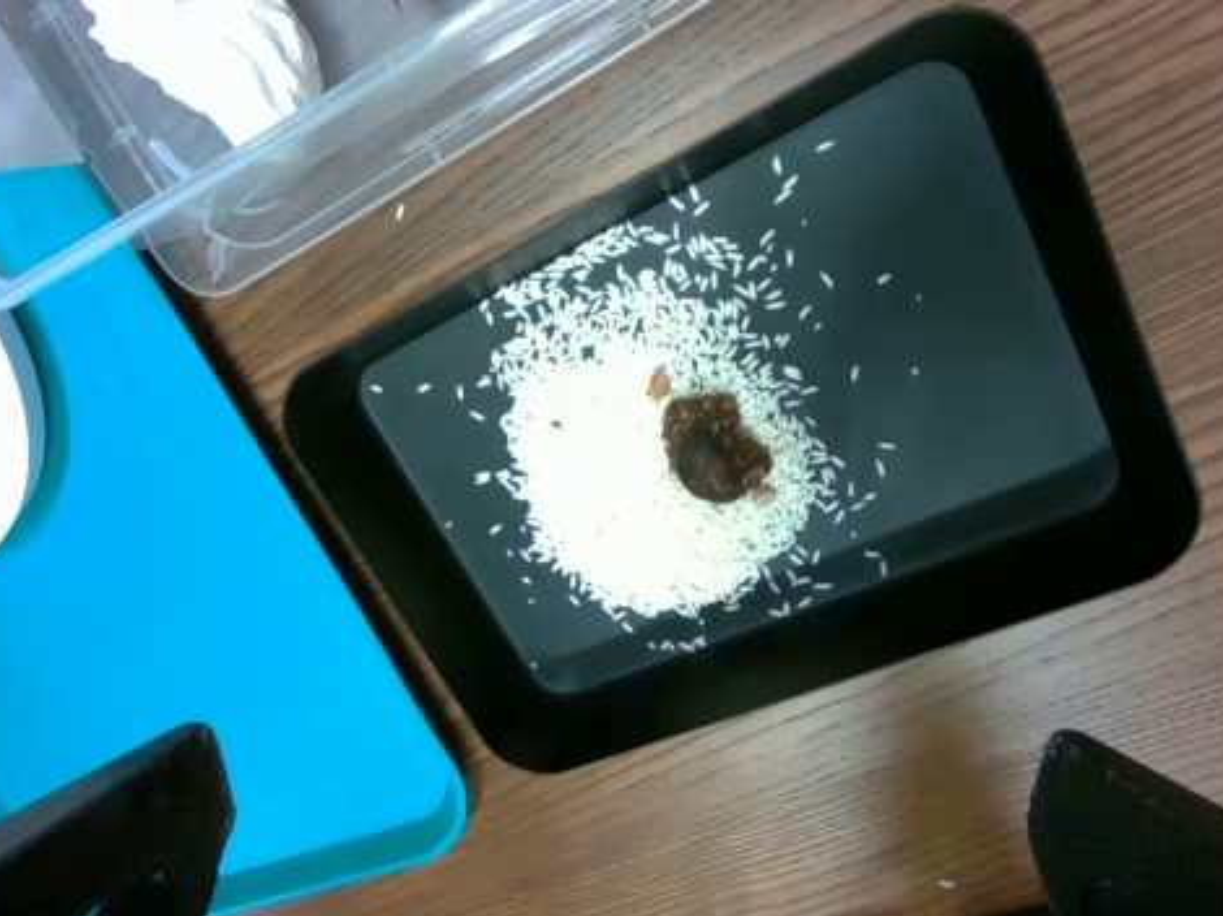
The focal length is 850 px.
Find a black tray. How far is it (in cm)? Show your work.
Position in the image: (1034, 511)
Opposite edges: (421, 639), (1110, 256)
Span in the image = √((1110 − 421)² + (639 − 256)²) = 788 px
Physical span ≈ 28.6 cm
Distance from the camera = focal length × physical span ÷ span in the image = 850 × 28.6 ÷ 788 = 30.9 cm
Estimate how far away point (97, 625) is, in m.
0.410
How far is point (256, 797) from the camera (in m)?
0.433
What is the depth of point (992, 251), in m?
0.279
